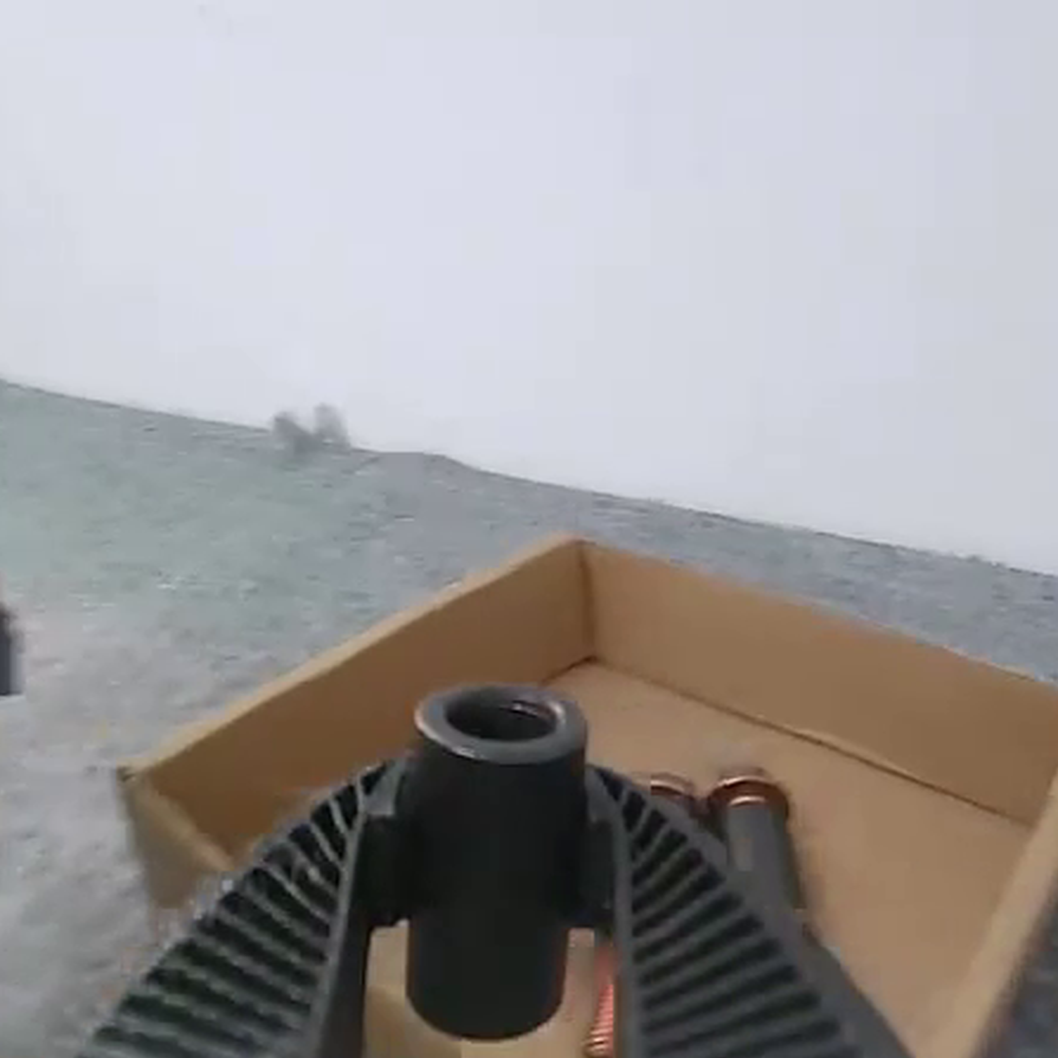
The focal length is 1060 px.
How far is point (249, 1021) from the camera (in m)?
0.080
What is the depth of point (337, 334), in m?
0.476
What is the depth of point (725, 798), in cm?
23.7
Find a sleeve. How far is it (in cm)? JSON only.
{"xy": [493, 900], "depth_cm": 10.9}
